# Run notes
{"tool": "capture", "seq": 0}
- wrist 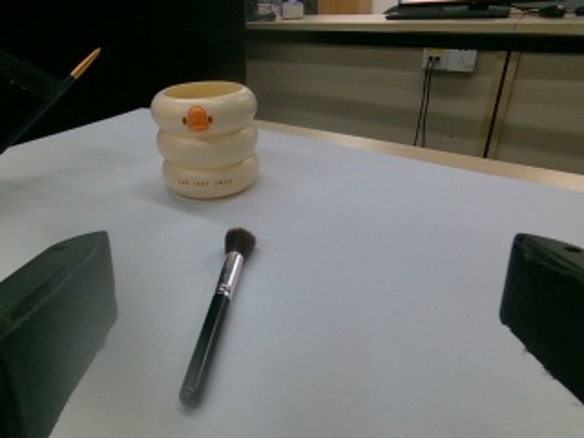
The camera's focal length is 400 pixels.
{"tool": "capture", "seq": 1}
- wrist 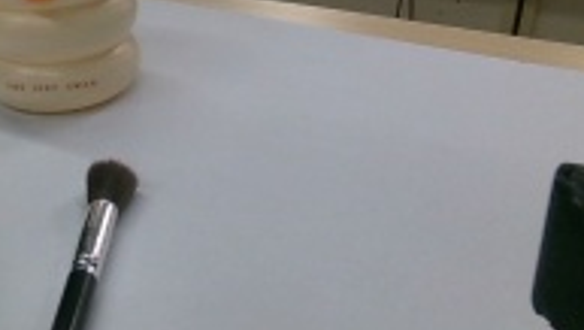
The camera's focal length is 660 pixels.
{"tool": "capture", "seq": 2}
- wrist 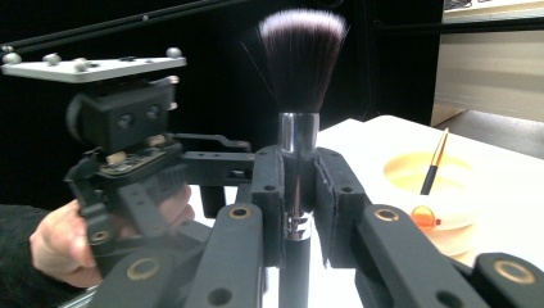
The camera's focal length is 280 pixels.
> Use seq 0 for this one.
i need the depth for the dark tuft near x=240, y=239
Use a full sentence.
Seen from the camera, the dark tuft near x=240, y=239 lies at a depth of 30.0cm.
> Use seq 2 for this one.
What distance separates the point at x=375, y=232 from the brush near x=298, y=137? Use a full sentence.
The 3D distance between the point at x=375, y=232 and the brush near x=298, y=137 comes to 3.3cm.
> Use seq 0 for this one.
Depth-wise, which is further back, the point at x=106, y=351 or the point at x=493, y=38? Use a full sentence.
Comparing the point at x=493, y=38 and the point at x=106, y=351, the more distant object is the point at x=493, y=38.
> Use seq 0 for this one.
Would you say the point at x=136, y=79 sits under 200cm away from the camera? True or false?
True.
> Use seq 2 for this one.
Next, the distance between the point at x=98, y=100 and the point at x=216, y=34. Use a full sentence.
In the real scene, the point at x=98, y=100 and the point at x=216, y=34 are separated by 104.7cm, point to point.
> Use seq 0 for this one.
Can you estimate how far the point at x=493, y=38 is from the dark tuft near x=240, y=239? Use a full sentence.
The Euclidean distance from the dark tuft near x=240, y=239 to the point at x=493, y=38 measures 98.0cm.
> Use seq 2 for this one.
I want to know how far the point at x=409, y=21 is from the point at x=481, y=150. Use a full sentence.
In the real scene, the point at x=409, y=21 and the point at x=481, y=150 are separated by 94.7cm, point to point.
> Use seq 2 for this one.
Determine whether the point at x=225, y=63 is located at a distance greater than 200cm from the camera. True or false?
False.
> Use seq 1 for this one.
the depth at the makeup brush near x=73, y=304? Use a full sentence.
Looking through the camera, the makeup brush near x=73, y=304 is about 23.2cm away.
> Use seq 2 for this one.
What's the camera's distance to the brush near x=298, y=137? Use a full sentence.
In camera coordinates, the brush near x=298, y=137 has a depth of 8.0cm.
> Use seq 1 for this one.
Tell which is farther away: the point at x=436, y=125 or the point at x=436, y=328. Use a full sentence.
Between the point at x=436, y=125 and the point at x=436, y=328, the greater distance from the camera belongs to the point at x=436, y=125.
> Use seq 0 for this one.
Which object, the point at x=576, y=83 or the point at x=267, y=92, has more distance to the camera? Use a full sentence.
Out of the point at x=576, y=83 and the point at x=267, y=92, the one further from the camera is the point at x=267, y=92.
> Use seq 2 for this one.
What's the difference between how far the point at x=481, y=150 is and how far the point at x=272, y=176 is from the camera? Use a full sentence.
Relative to the camera, the point at x=481, y=150 is deeper than the point at x=272, y=176 by 38.4cm.
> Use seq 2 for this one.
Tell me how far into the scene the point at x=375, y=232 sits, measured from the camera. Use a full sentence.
The z-distance from the camera to the point at x=375, y=232 is 6.2cm.
